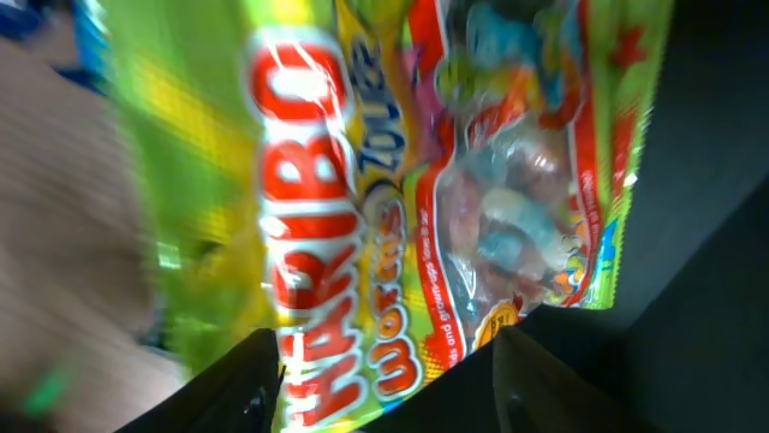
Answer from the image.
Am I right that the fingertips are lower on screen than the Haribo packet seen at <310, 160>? Yes.
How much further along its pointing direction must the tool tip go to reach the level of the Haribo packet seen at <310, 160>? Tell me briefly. 0.6 in along the approach axis.
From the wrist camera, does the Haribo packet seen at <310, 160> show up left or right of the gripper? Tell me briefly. For the Haribo packet seen at <310, 160>, it's left.
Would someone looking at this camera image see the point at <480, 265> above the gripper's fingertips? Yes.
